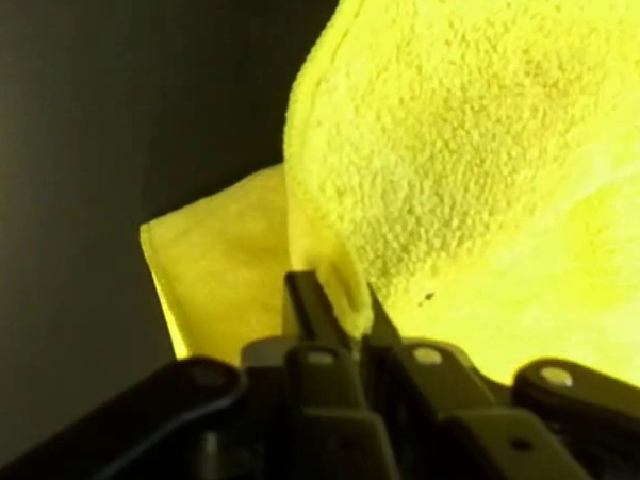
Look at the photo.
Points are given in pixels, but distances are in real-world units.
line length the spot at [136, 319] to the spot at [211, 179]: 7 cm
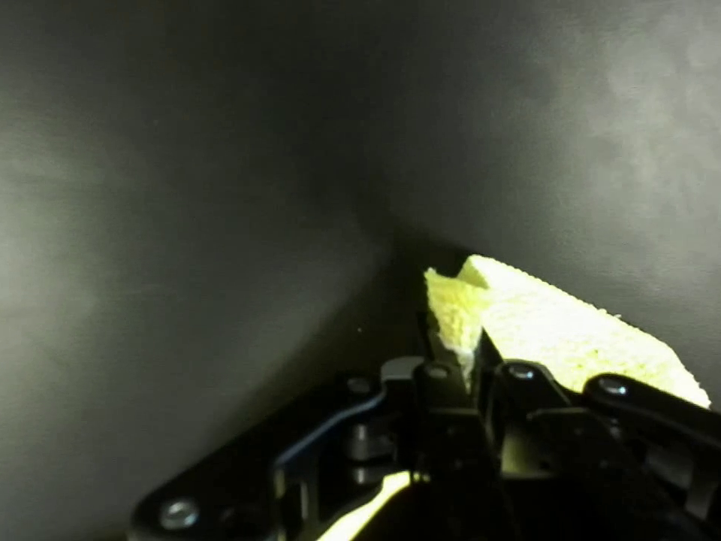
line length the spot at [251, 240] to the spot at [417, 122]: 7 cm
